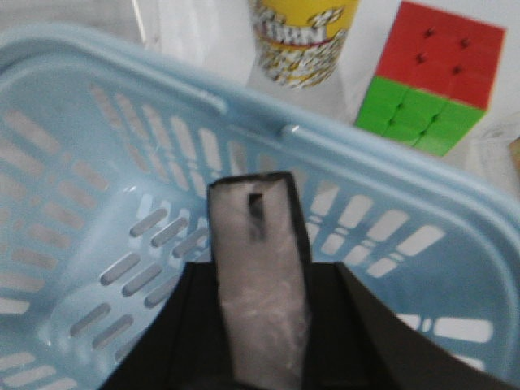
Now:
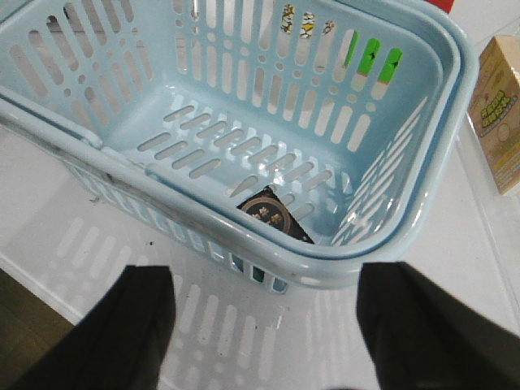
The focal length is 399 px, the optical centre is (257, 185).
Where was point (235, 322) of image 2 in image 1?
out of view
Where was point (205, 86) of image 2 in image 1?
[177, 188]
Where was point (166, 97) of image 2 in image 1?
[130, 199]
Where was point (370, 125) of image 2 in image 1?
[397, 268]
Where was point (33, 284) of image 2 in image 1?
out of view
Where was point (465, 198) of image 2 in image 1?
hidden
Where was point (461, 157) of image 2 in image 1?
hidden
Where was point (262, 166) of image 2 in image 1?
hidden
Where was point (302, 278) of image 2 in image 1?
out of view
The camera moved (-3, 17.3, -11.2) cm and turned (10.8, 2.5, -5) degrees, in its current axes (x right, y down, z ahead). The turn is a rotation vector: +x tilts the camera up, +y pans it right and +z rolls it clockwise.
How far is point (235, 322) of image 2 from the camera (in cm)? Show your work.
In image 1: out of view, so can't triangulate
Depth by eye ≈ 35.6 cm
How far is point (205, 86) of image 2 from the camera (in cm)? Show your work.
In image 1: (177, 188)
Lens distortion: small
Corrected for the turn = (177, 188) rotated by (-10.8, -2.5, 5) degrees = (154, 257)
Disparity in y = 257 - 86 = 171 px
Pixels from centre = 257 - 185 = 72 px
Depth = (focal length × move down - pixels from centre × move ahead) / disparity = (399 × 17.3 - 72 × (-11.2)) / 171 = (6902.7 - (-806.4)) / 171 = 7709.1 / 171 = 45.1 cm
